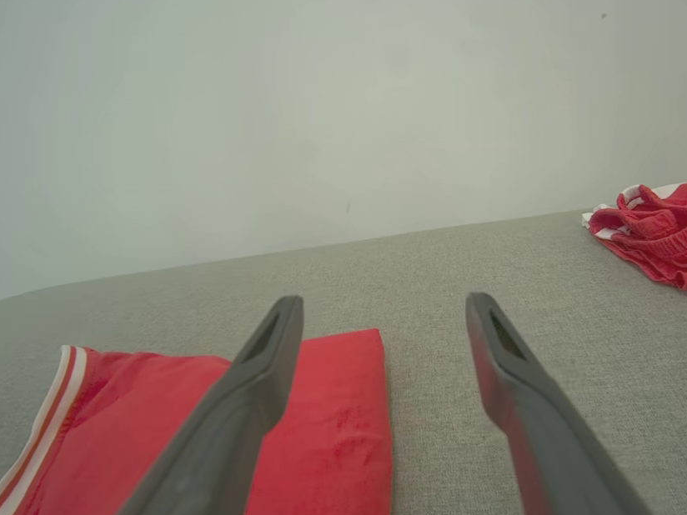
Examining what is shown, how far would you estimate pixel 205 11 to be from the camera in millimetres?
609

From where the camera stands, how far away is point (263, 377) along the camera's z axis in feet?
0.280

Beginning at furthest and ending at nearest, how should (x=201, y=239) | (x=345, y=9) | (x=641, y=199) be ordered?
(x=201, y=239) > (x=345, y=9) > (x=641, y=199)

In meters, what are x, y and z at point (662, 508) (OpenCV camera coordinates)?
(0.140, 0.111, 0.152)

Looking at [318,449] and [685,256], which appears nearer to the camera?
[318,449]

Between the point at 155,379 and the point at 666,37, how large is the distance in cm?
70.2

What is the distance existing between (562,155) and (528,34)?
17.0cm

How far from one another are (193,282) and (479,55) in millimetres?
472

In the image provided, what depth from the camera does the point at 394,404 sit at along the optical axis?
239 mm

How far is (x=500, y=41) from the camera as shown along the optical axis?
1.811 feet

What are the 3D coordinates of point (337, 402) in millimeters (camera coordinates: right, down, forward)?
(-3, 78, 216)

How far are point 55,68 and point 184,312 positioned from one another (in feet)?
1.655

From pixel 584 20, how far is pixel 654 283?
1.371 feet

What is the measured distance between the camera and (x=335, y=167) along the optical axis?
65.7cm

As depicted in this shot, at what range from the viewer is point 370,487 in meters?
0.176

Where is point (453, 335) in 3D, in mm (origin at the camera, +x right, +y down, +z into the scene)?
(78, 55, 280)

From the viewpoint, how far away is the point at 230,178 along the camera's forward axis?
69.6 cm

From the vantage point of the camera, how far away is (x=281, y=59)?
615 mm

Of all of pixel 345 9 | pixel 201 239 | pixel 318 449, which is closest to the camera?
pixel 318 449

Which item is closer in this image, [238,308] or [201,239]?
[238,308]

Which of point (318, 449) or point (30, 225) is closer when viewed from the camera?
point (318, 449)

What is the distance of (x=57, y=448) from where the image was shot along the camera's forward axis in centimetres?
23.7

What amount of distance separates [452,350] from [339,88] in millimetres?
467
